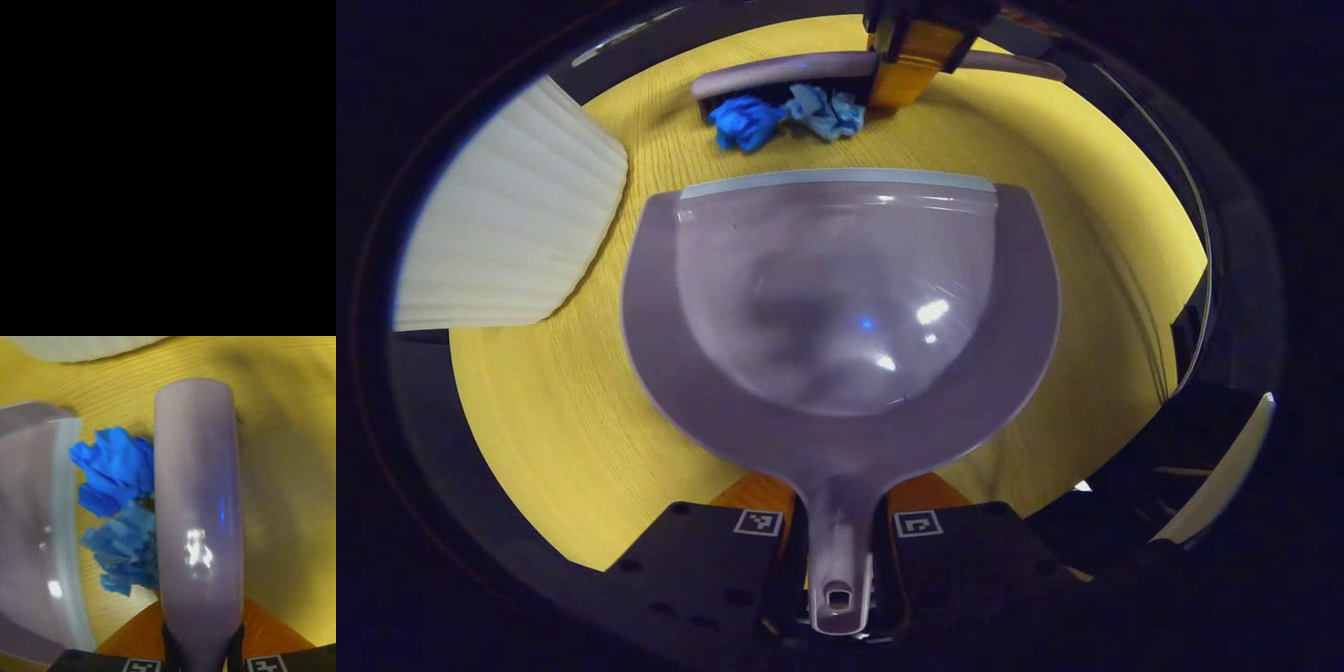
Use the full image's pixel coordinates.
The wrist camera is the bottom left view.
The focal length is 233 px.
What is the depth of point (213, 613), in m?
0.088
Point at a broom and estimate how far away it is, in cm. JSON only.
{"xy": [198, 524], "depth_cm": 9.0}
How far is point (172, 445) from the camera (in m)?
0.094
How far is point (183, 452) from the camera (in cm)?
9.2
